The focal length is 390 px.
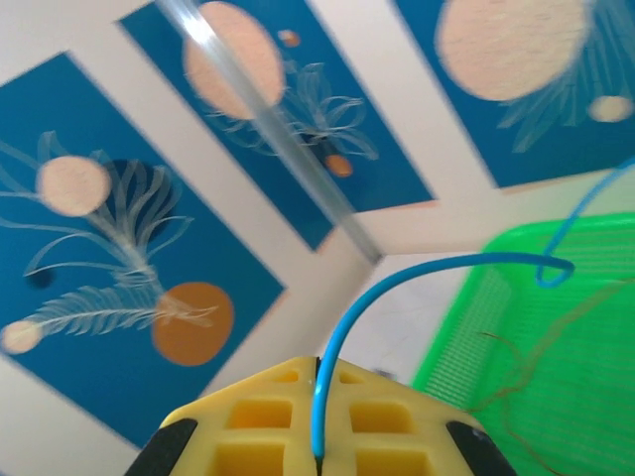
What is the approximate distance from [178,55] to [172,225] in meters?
0.337

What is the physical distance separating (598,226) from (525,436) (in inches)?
11.14

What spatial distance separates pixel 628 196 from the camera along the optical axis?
53.0cm

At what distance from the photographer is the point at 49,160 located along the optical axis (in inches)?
24.80

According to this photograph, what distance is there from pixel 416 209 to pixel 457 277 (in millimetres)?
163

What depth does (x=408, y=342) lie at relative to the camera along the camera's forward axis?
2.288 feet

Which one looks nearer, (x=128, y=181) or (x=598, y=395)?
(x=598, y=395)

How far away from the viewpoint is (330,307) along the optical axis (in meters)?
0.949

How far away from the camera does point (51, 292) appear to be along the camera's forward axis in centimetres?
62.2

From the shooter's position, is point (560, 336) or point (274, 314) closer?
point (560, 336)

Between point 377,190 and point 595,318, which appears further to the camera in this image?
point 377,190

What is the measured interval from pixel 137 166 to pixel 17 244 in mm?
226

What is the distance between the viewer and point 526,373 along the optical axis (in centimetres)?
51.1

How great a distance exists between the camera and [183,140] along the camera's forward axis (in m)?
0.763

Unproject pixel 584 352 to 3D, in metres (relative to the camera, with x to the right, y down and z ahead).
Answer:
(0.337, 0.143, 0.483)

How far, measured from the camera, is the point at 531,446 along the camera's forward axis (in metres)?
0.442

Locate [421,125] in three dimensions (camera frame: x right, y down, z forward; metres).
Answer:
(0.178, -0.190, 0.655)

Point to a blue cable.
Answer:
(397, 277)
